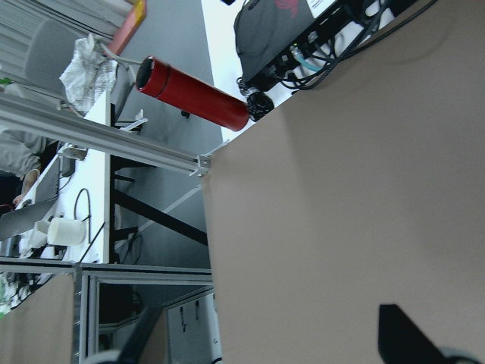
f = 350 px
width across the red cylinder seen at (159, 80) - 6cm
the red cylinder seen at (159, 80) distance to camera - 63cm
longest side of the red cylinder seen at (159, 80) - 24cm
